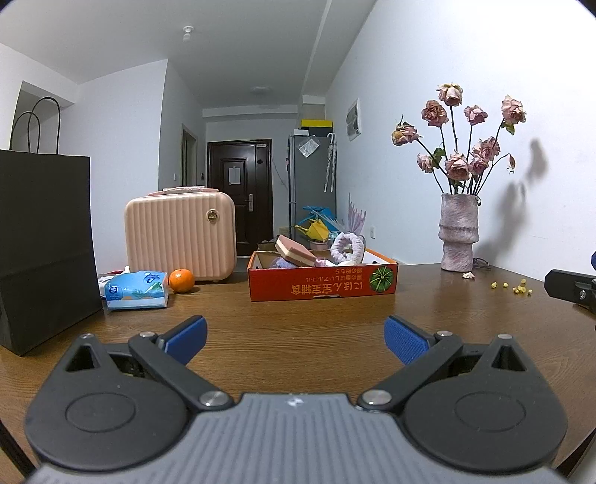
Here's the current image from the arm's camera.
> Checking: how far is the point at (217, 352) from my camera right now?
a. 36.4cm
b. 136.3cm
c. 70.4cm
a
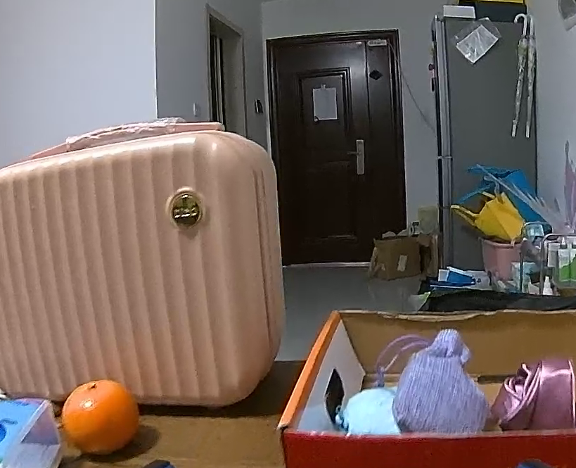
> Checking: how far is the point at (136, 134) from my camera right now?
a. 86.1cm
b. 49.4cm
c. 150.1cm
b
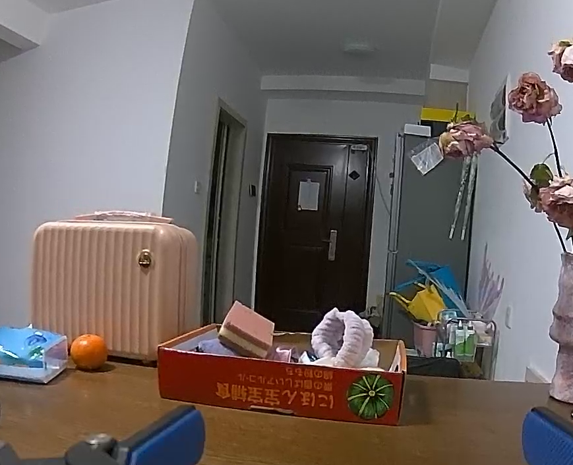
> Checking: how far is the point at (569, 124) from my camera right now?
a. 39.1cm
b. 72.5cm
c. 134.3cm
c
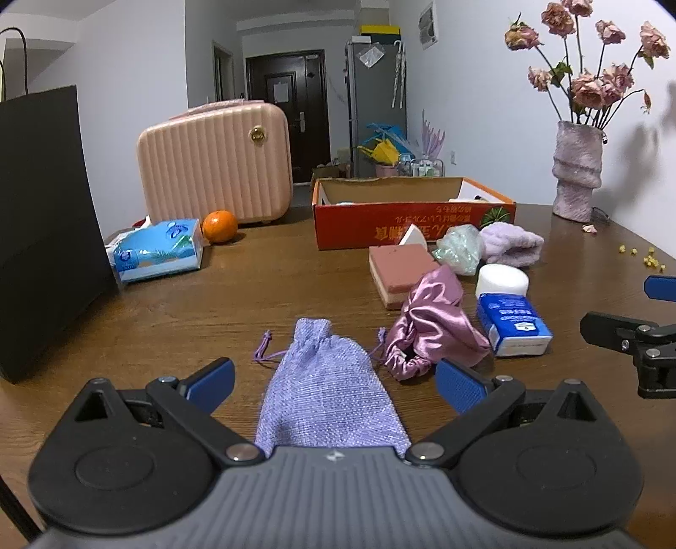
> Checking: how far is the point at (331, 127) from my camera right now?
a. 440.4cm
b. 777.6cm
a
